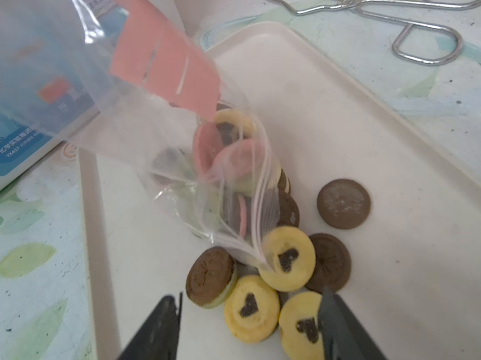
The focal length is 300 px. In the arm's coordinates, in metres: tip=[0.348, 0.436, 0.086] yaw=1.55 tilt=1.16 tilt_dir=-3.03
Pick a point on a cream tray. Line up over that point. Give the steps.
Cream tray: at (453, 229)
Where the gripper would land: (290, 335)
Error right in the picture: about 0.087 m
Error up in the picture: about 0.043 m
Picture right, in the arm's axes = (cos(yaw), sin(yaw)) = (cos(1.55), sin(1.55)) = (0.021, 1.000)
Picture up, in the arm's axes = (-sin(yaw), cos(yaw)) = (-1.000, 0.021)
Move = error right * picture right + error up * picture up = 0.087 * (0.021, 1.000) + 0.043 * (-1.000, 0.021) = (-0.041, 0.088) m
New position = tip + move = (0.348, 0.436) + (-0.041, 0.088) = (0.307, 0.524) m
Length of the move = sqrt((-0.041)^2 + 0.088^2) = 0.097 m
Lined up before moving (within 0.02 m)? 0.097 >= 0.02, so no
